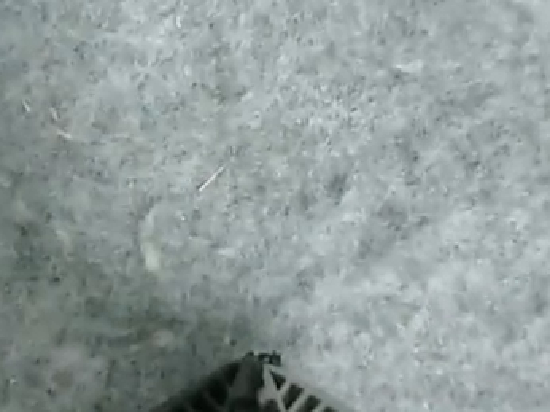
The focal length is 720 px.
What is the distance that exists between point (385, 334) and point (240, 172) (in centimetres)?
4.0

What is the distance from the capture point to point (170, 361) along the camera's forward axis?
0.135 metres

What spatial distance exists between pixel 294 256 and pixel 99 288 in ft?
0.127

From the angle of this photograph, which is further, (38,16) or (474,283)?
(38,16)

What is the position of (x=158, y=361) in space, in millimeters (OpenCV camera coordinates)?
(-22, 29, 135)

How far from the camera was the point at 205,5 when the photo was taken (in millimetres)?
139

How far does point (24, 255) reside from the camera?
0.143 metres

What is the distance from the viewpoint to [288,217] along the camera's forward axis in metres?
0.132

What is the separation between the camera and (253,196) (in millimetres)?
134

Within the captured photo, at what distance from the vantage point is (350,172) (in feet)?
0.427

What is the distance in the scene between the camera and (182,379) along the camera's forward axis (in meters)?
0.134

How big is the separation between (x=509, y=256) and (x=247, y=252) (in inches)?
1.85

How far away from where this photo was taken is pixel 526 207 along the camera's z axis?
123 millimetres

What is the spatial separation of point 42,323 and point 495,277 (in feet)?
0.283

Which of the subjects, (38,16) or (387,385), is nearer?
(387,385)

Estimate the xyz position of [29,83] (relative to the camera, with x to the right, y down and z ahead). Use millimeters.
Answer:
(-48, -24, 146)

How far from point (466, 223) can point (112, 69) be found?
0.073 m

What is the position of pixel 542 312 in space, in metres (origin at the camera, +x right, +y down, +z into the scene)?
(0.046, 0.018, 0.121)

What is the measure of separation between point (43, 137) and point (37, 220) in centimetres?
1.6

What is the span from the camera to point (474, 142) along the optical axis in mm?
126
